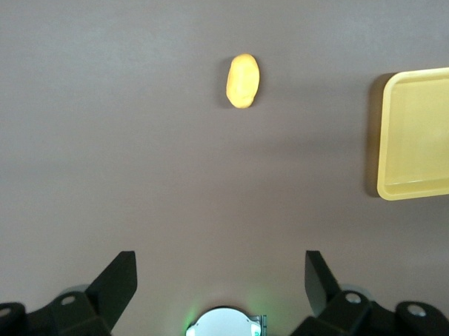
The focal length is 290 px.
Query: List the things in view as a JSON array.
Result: ["yellow oblong object", "yellow tray", "black gripper fingers", "white rounded device"]
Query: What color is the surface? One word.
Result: Gray
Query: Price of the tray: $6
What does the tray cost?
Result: 6 dollars
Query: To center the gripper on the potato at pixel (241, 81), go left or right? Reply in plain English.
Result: In this image, the potato at pixel (241, 81) sits on the gripper's right.
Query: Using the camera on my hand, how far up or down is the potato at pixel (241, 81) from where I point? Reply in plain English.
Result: In the eye-in-hand camera, the up/down gap between the gripper's aim and the potato at pixel (241, 81) is 17 cm up.
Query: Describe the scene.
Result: A small yellow oblong object lies on a plain gray surface, with a yellow tray partly visible at the right edge. Two black gripper fingers reach in from the bottom corners, and a white rounded device with a green glow sits between them.
